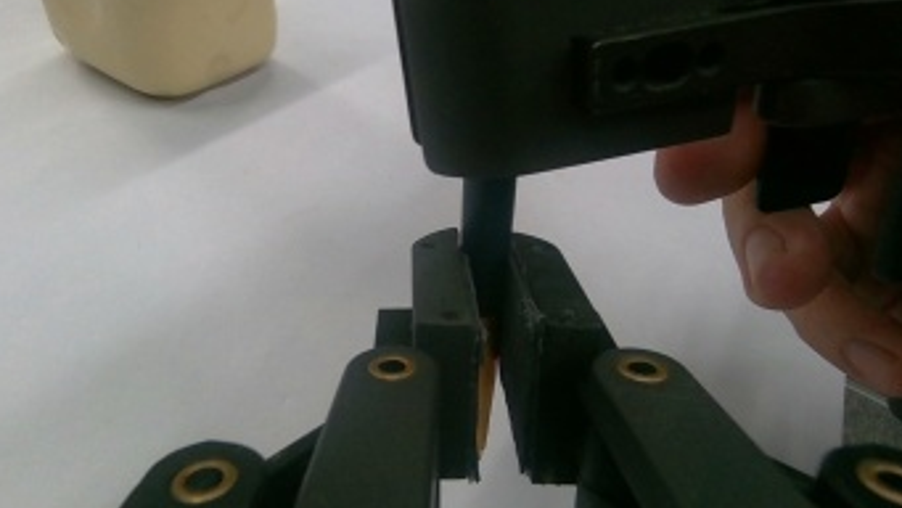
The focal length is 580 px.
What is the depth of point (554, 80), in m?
0.077
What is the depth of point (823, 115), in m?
0.080
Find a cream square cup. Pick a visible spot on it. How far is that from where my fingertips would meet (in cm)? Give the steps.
Where the fingertips would meet: at (474, 285), depth ≈ 11.2 cm
Cream square cup: at (165, 19), depth ≈ 23.1 cm
Forward = object depth − fingertip depth = 23.1 − 11.2 = 11.9 cm
Right of the fingertips ≈ -11.5 cm
Down from the fingertips ≈ -10.6 cm
Straight-line distance = √(forward² + right² + down²) = √(11.9² + (-11.5)² + (-10.6)²) = 19.7 cm
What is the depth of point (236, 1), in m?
0.251
